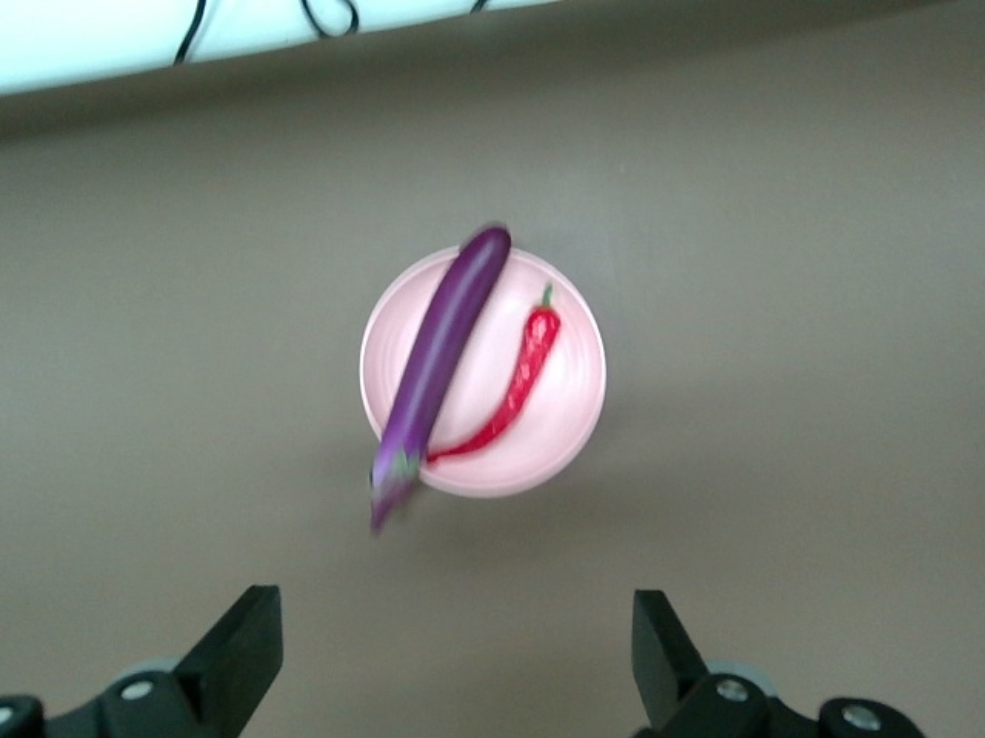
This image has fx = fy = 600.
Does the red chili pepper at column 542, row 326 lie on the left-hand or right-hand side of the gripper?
Hmm, right.
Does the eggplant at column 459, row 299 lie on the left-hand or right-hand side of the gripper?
Hmm, left.
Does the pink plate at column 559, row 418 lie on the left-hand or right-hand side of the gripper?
Hmm, right.
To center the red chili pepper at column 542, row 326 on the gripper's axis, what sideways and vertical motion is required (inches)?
Move 1.8 in right and 2.9 in up.
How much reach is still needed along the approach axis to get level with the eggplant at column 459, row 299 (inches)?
11.6 in ahead.
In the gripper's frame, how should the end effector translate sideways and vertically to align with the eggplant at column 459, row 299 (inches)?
Move the gripper 0.7 in left and 3.7 in up.
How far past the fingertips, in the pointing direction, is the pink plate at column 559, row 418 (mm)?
That'd be 330 mm.
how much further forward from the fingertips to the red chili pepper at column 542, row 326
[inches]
The red chili pepper at column 542, row 326 is 12.6 in ahead.
